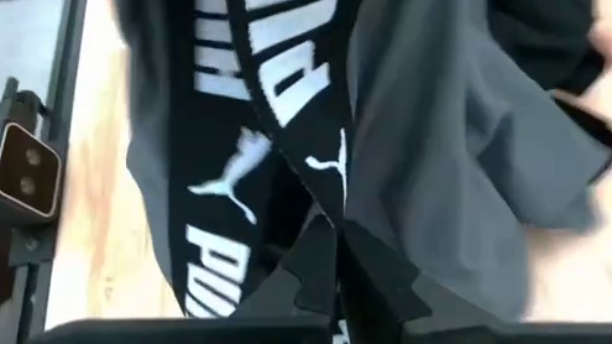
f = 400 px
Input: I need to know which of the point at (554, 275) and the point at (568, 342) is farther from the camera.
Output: The point at (554, 275)
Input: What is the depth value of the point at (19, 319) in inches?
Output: Around 8.3 inches
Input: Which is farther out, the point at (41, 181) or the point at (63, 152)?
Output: The point at (63, 152)
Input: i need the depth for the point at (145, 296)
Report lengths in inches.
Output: Around 8.4 inches
